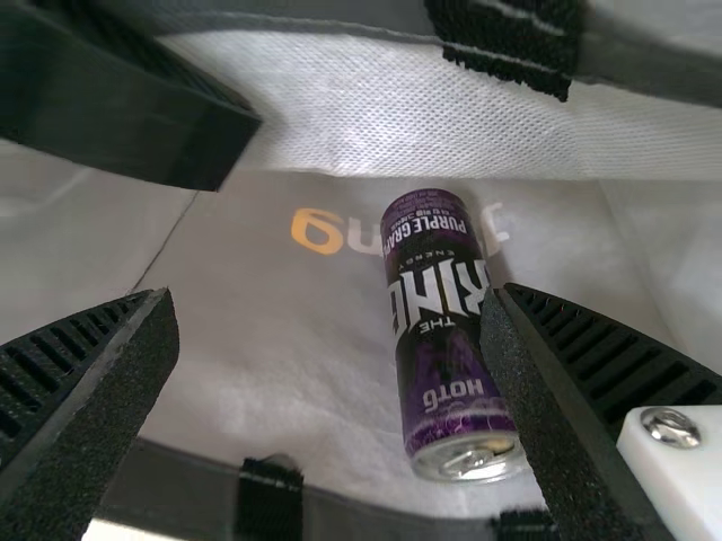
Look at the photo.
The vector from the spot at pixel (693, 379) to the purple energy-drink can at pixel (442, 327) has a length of 135 millimeters.
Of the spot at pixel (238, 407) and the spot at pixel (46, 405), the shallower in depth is the spot at pixel (46, 405).
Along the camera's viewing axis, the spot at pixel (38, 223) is 142 millimeters out.
